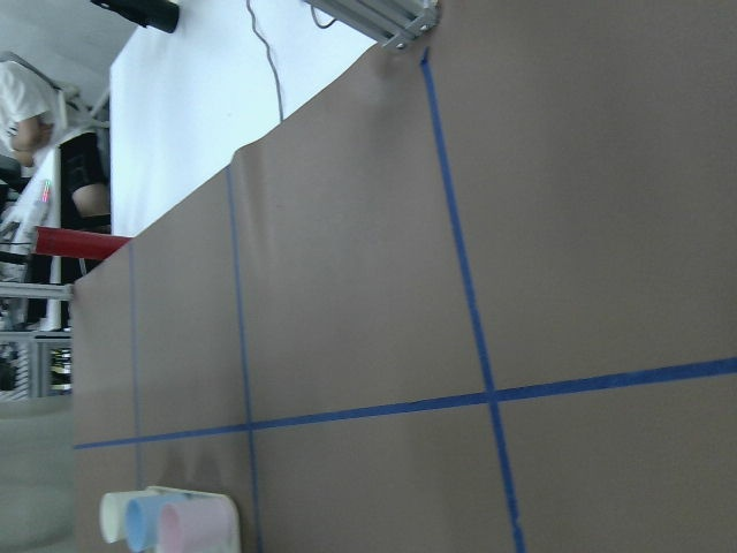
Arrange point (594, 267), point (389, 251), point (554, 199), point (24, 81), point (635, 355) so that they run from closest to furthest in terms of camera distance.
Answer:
point (635, 355) < point (594, 267) < point (554, 199) < point (389, 251) < point (24, 81)

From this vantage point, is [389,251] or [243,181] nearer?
[389,251]

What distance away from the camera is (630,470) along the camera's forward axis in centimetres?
38.2

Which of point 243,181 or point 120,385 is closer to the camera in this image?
point 243,181

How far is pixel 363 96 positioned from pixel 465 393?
1.164 feet

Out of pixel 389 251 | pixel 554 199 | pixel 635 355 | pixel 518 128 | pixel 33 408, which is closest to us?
pixel 635 355

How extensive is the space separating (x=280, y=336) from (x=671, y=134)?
0.497m

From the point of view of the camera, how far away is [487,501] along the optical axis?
1.516 feet

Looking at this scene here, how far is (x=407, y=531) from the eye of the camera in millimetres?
523

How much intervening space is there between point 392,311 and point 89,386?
96.7 cm

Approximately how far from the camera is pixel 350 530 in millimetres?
580

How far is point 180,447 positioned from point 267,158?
49.8 centimetres

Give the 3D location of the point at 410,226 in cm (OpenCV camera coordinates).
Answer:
(4.2, -5.0, 55.2)

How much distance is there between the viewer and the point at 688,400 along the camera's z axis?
36.0 centimetres

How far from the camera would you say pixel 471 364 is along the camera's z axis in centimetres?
48.6

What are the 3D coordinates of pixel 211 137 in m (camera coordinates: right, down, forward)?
(-0.330, -0.286, 1.109)

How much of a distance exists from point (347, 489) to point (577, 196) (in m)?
0.391

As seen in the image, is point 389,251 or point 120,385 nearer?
point 389,251

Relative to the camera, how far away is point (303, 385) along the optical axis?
2.161 feet

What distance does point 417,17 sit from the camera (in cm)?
53.0

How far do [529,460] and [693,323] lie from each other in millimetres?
168

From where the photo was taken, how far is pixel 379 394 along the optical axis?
0.564 m

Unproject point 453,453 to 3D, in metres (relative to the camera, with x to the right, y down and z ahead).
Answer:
(0.077, 0.165, 0.493)
